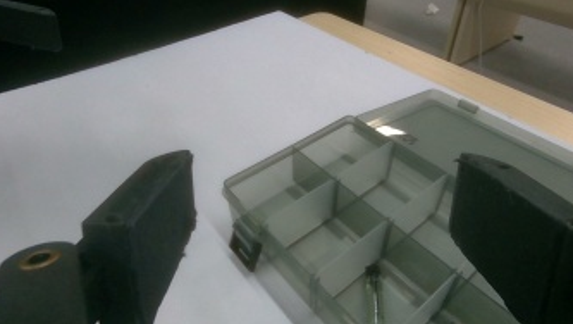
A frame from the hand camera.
* **distant one of the point at (236,224), the point at (453,87):** The point at (453,87)
* **depth at the point at (155,278):** 72 mm
* **the point at (121,180) depth:** 325 mm
